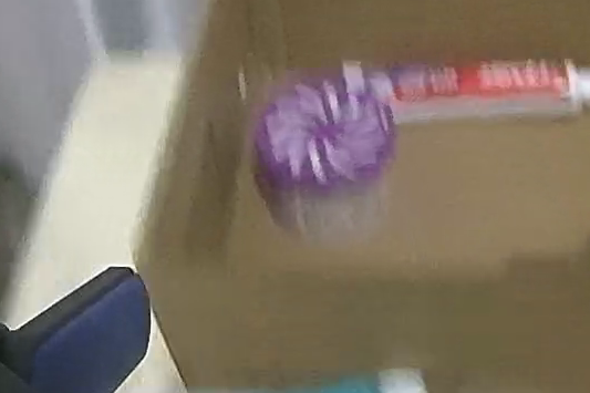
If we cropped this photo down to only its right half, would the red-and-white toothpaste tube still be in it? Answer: yes
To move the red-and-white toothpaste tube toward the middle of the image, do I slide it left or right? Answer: left
